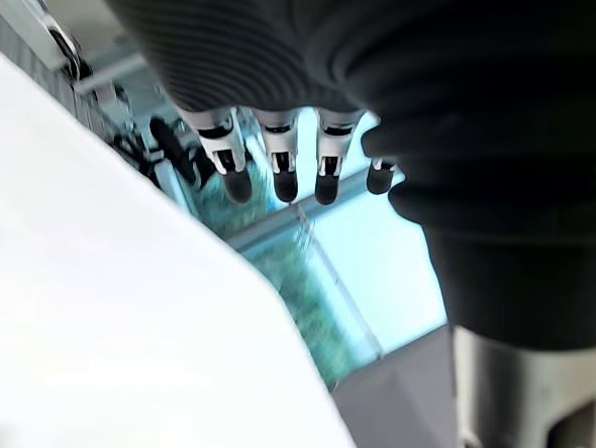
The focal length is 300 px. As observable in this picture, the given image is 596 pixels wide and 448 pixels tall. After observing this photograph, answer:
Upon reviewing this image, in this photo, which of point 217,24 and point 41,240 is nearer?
point 217,24

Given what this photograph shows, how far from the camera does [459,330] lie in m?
0.068

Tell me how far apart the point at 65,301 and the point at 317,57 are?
0.605 ft

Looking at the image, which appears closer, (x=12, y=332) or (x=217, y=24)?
(x=217, y=24)

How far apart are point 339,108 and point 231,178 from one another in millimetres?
85

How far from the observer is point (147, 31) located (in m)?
0.070

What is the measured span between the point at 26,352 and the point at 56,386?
21 millimetres

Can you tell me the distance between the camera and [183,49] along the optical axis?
72 millimetres

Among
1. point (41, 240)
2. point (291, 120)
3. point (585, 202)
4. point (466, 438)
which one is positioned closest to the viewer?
point (585, 202)

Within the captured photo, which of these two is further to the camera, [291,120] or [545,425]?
[291,120]

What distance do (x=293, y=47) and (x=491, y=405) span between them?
0.088 m

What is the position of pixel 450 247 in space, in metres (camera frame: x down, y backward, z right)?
(0.005, -0.062, 0.031)

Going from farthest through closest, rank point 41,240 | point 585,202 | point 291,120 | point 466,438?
point 41,240 > point 291,120 > point 466,438 > point 585,202

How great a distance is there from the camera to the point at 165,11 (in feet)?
0.210

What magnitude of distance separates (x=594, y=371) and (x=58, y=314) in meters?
0.212

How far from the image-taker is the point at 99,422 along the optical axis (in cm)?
14.9

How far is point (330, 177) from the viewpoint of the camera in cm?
19.5

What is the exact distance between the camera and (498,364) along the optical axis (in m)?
0.062

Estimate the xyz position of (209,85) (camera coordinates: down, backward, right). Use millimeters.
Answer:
(-37, -83, -24)

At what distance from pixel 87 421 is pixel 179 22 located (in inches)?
6.93

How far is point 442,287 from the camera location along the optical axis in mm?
69

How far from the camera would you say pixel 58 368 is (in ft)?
0.485

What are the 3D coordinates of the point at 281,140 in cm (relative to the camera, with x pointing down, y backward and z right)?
(-4.0, -14.8, -0.8)
